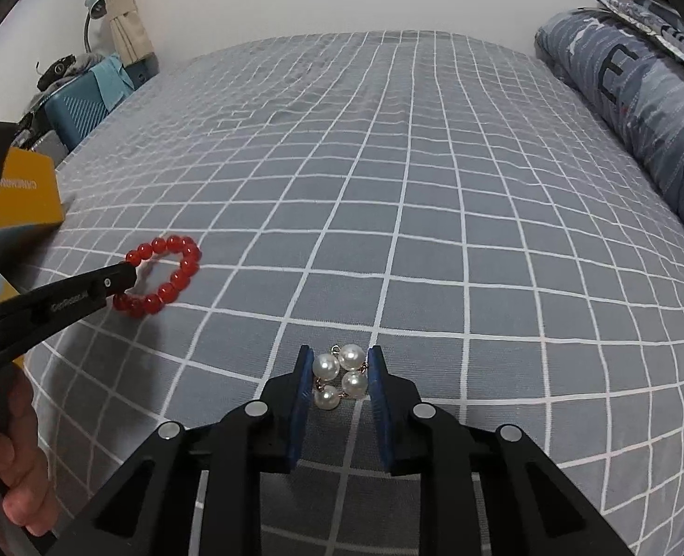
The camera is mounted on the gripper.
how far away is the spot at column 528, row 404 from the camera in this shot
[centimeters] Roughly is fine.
11 centimeters.

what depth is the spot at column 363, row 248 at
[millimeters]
188 millimeters.

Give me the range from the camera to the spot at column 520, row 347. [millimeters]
133 millimeters.

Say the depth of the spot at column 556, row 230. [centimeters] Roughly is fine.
19 centimeters.

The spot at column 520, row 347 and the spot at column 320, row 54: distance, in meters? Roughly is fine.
0.78 meters.

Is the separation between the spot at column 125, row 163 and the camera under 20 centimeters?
No.

